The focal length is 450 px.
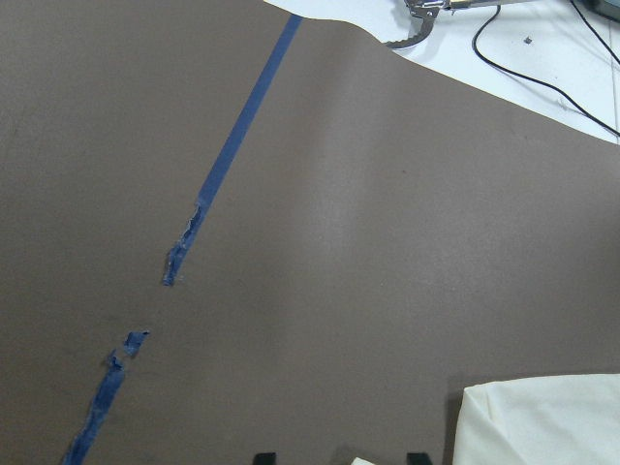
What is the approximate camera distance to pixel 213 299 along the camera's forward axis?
25.5 cm

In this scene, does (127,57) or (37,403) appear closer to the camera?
(37,403)

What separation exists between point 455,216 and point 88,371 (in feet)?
0.814

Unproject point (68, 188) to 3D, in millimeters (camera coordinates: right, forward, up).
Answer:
(-143, 265, 28)

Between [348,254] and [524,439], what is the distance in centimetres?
14.8

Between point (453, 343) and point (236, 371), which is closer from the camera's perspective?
point (236, 371)

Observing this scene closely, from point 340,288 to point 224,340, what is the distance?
76 mm

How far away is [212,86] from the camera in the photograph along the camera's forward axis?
0.323 m

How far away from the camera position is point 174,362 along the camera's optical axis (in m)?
0.236

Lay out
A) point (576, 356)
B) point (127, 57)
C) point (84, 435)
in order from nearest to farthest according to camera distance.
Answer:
point (84, 435), point (576, 356), point (127, 57)

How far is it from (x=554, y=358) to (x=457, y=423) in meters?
0.084

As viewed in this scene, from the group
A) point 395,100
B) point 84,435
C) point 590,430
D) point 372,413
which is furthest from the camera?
point 395,100

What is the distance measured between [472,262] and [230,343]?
0.170 metres

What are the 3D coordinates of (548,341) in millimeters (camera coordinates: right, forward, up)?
(155, 292, -69)

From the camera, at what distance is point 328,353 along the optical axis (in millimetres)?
257

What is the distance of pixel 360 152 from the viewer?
0.327 metres

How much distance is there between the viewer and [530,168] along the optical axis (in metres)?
0.359

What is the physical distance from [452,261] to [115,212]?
0.216 metres

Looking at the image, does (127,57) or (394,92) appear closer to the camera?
(127,57)

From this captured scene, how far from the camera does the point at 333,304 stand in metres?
0.270

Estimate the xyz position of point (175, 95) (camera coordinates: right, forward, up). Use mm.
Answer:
(-93, 312, 97)

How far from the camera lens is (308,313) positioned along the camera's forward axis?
26.5 cm

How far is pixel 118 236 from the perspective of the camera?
0.851ft
